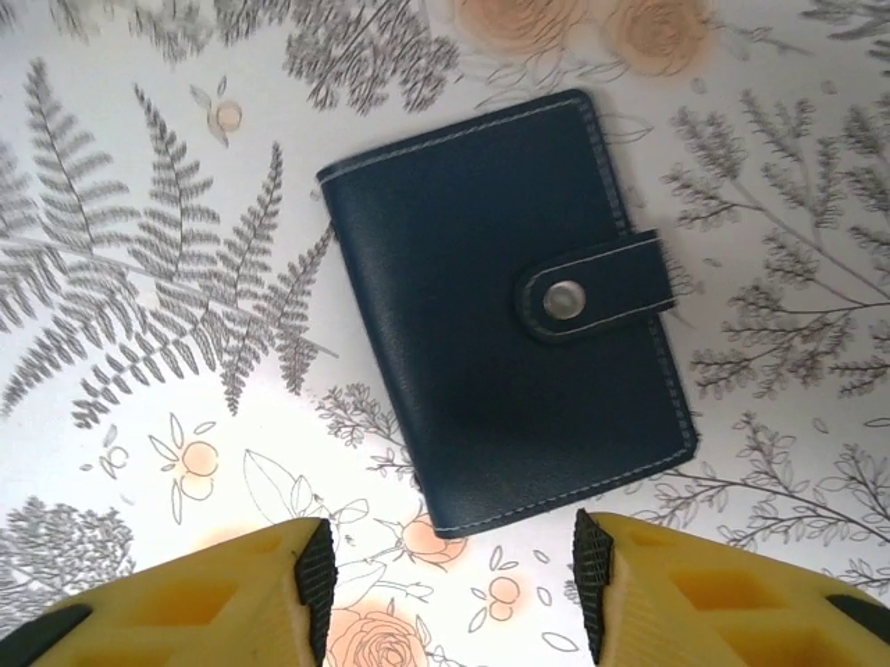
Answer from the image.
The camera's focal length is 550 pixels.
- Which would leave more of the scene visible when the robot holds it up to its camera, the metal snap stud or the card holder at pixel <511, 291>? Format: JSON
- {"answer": "the metal snap stud"}
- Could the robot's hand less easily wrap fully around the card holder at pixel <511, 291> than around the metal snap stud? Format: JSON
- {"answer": "yes"}
